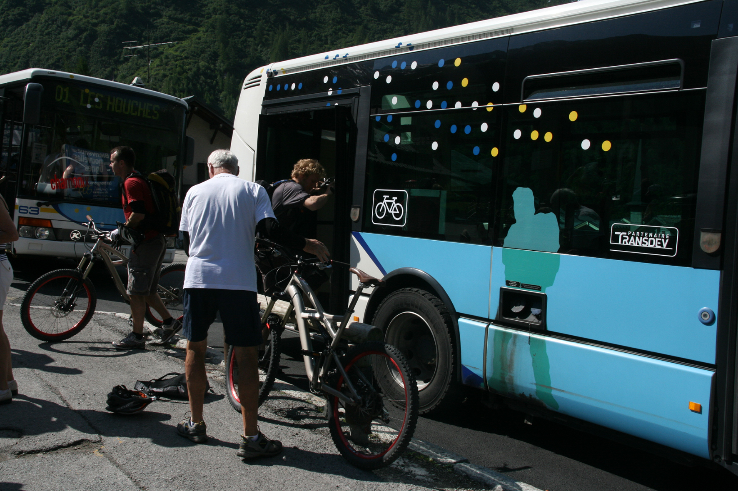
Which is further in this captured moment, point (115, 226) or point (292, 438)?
point (115, 226)

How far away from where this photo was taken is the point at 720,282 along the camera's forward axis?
9.44 feet

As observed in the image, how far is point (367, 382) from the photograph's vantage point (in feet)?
10.8

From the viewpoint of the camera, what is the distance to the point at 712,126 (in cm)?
293

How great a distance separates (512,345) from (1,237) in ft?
11.0

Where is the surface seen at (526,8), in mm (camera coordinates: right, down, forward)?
(20886, -31343, 76750)

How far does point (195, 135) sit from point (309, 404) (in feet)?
93.4

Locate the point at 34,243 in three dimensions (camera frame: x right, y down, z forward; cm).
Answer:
(-462, -3, 800)

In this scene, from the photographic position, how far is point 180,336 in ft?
19.6

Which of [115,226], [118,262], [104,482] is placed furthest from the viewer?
[115,226]

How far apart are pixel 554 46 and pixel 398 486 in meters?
2.76

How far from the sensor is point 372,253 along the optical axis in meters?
4.71

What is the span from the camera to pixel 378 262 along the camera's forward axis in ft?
15.3

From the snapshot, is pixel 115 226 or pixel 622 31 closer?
pixel 622 31

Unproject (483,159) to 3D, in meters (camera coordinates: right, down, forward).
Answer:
(0.78, -0.59, 3.96)

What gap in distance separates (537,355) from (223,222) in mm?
2062

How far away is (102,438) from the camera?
3498 mm

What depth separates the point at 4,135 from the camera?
8703 millimetres

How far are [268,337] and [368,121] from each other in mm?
1931

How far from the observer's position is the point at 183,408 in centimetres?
407

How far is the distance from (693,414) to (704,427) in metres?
0.07

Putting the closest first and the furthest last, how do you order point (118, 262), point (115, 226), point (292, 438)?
1. point (292, 438)
2. point (118, 262)
3. point (115, 226)

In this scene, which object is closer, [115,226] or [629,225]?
[629,225]
